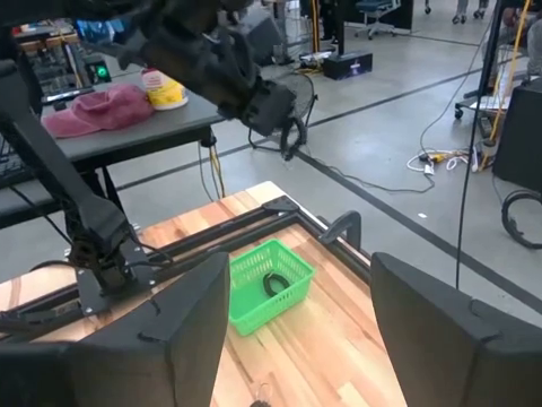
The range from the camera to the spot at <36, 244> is 217 cm.
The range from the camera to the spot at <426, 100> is 356 cm.
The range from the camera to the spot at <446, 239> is 192 cm.
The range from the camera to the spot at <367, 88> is 399 cm.
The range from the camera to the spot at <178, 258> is 70 cm.
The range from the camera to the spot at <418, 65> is 452 cm.
